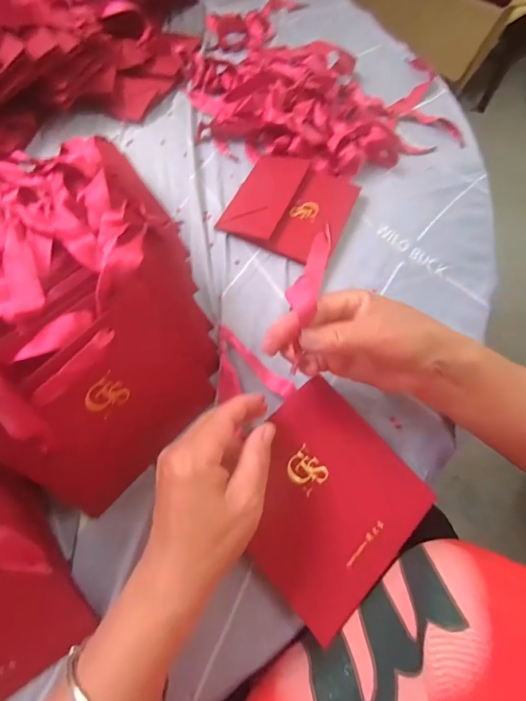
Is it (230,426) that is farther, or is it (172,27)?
(172,27)

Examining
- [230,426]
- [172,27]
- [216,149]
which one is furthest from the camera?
[172,27]

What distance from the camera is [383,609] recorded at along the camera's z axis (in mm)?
274

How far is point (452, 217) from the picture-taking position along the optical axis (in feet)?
1.498

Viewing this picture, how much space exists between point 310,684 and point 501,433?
22.7cm

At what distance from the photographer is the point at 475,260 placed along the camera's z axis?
0.432 metres

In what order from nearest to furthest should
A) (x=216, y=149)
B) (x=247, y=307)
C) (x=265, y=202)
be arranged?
(x=247, y=307), (x=265, y=202), (x=216, y=149)

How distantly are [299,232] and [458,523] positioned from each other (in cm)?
116.5

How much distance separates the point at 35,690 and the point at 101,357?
229mm

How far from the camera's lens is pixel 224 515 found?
22.2 cm

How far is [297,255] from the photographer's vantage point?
0.409 m

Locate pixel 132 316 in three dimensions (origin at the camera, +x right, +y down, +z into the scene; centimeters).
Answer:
(-9.3, -2.5, 25.1)

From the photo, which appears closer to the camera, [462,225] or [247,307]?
[247,307]

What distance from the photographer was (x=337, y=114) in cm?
51.2

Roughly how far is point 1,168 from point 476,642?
1.803 feet

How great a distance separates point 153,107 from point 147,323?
0.425m

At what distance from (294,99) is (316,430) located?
0.476 m

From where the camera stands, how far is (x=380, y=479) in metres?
0.316

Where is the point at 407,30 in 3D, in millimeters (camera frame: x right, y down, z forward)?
(415, -923, 971)

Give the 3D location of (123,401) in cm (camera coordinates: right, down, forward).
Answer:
(-10.4, 3.6, 26.7)

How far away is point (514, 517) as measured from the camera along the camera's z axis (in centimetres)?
110.8

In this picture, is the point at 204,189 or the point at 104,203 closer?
the point at 104,203

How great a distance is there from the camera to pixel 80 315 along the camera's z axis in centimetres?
23.5
